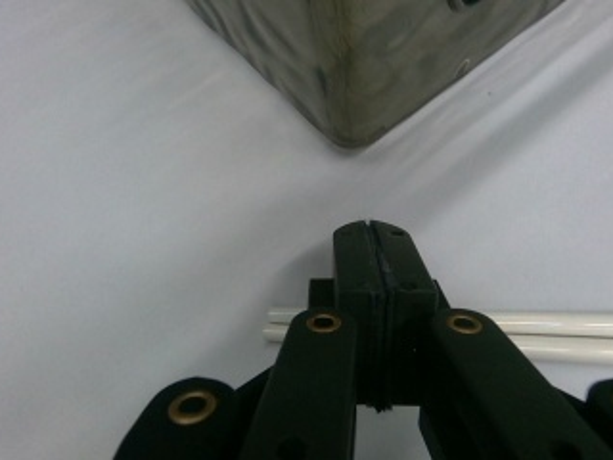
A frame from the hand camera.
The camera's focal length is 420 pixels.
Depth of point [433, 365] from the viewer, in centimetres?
Around 6.9cm.
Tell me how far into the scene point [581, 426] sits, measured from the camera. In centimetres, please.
Close to 4.8cm.
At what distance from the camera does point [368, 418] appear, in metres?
Its depth is about 0.087m.
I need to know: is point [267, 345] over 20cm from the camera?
no
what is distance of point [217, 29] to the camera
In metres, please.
Roughly 0.157m.
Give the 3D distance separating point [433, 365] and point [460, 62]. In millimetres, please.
99mm
